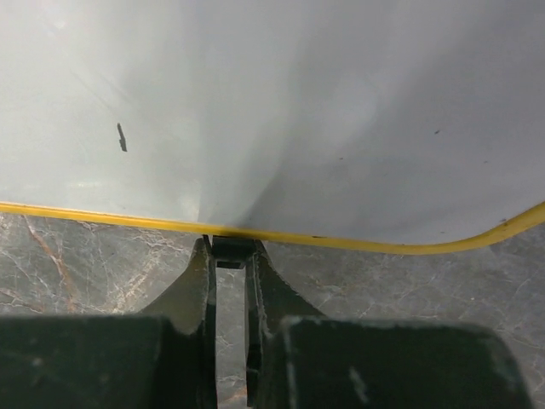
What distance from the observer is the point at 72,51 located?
0.411ft

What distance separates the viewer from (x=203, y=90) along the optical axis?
0.133 m

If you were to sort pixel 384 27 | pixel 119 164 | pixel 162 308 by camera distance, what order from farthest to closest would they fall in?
pixel 119 164 > pixel 384 27 > pixel 162 308

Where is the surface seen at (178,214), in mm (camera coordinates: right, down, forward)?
(-41, 4, 156)

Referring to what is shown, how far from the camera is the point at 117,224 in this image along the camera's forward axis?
0.158 m

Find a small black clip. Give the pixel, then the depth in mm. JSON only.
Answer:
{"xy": [230, 250], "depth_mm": 144}

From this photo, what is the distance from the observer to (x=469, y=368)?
0.033 meters

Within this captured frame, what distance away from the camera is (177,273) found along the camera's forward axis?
0.558ft

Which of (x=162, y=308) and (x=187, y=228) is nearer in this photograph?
(x=162, y=308)

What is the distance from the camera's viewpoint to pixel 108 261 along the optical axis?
0.167m

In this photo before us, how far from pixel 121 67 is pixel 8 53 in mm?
42

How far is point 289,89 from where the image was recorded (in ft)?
0.441

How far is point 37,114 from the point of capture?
138 mm

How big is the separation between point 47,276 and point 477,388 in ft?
0.627

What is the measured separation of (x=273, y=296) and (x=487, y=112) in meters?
0.111

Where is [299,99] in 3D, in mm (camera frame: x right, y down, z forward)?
(10, -39, 137)

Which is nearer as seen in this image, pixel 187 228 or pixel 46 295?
pixel 187 228

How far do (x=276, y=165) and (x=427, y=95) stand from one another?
6.1cm
